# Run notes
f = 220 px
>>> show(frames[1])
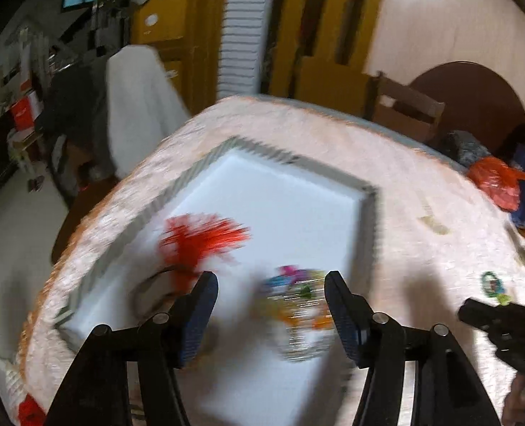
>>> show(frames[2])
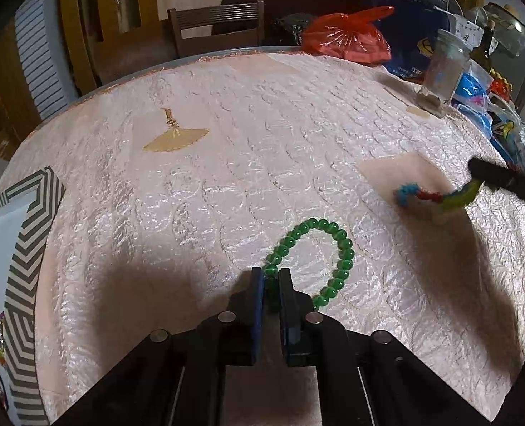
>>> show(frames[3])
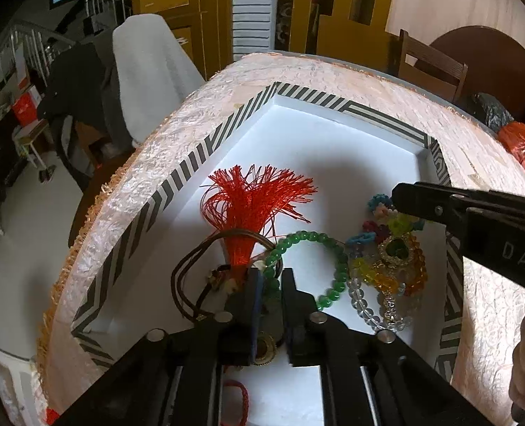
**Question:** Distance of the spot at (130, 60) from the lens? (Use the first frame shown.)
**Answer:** 52.1 cm.

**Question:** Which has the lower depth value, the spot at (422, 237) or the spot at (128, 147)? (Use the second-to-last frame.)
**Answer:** The spot at (422, 237).

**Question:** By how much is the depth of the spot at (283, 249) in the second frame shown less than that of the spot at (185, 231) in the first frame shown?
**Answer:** 8.5 cm.

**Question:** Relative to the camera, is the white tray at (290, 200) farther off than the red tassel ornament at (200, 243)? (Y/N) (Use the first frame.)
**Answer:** Y.

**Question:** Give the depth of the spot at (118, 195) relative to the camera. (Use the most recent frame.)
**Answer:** 18.5 cm.

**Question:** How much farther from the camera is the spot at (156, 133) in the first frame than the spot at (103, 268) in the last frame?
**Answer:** 62.0 cm.

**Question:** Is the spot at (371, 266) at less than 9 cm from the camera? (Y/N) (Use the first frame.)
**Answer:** N.

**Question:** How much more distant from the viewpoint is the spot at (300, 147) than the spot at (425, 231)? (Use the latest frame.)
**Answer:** 5.9 cm.

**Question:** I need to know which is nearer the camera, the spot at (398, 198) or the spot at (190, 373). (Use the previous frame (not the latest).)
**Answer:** The spot at (190, 373).

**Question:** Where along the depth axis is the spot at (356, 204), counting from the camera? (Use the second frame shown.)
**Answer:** 16.0 cm.

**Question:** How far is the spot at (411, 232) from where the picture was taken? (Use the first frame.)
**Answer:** 27.0 cm.

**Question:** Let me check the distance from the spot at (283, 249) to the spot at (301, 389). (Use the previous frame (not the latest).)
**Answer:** 8.7 cm.

